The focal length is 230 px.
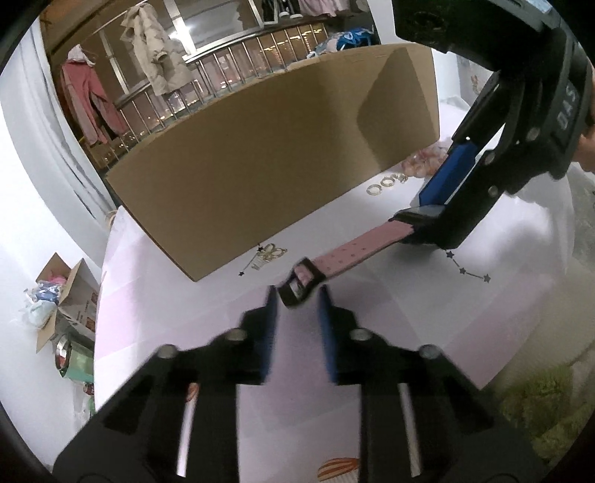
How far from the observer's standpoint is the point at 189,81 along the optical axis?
132.5 centimetres

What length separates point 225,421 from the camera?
42 millimetres

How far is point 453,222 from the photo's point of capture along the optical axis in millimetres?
89

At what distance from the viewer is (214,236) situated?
0.541 ft

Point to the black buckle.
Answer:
(300,284)

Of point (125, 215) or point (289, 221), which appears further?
point (125, 215)

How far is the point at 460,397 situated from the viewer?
4.5 cm

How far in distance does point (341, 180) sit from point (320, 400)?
16.4 cm

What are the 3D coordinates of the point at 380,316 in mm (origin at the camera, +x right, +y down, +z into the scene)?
(45, 45, 117)

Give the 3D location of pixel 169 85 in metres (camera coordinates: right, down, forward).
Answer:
(-0.983, -1.141, 1.233)

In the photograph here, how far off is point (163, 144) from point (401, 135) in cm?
19.8

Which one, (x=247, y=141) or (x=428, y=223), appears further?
(x=247, y=141)

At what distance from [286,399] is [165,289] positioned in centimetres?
15.5

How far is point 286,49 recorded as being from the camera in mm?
1751

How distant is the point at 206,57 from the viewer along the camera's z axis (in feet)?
5.040

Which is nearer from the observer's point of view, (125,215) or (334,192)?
(334,192)

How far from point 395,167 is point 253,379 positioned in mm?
213

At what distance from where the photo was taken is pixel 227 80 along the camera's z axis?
5.687 ft
